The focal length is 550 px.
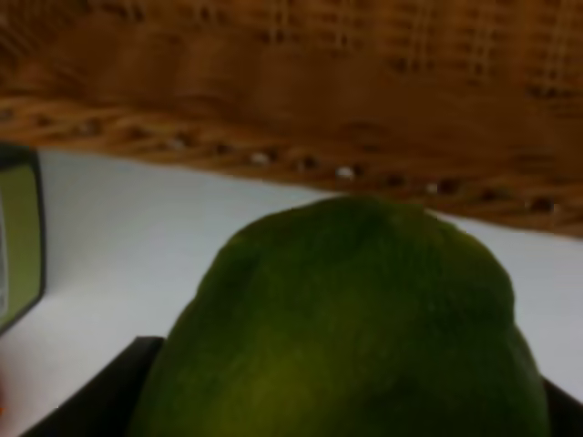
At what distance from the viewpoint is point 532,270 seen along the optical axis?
0.232m

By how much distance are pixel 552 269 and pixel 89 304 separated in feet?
0.653

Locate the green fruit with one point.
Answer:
[346, 319]

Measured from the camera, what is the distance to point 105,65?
0.176m

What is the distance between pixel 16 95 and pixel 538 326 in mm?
217

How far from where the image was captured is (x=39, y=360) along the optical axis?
251mm

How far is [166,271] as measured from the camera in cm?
23.8

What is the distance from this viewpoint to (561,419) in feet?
0.323

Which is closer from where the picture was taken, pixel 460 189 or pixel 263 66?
pixel 460 189

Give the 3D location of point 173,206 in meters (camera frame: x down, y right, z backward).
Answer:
(-0.007, -0.049, -0.231)

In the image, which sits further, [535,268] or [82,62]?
[535,268]

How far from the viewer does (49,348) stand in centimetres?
25.0

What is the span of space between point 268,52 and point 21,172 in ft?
0.359

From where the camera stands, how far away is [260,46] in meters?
0.198

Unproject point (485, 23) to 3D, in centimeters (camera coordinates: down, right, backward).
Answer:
(-7.1, 6.9, -19.7)

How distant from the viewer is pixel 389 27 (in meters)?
0.199
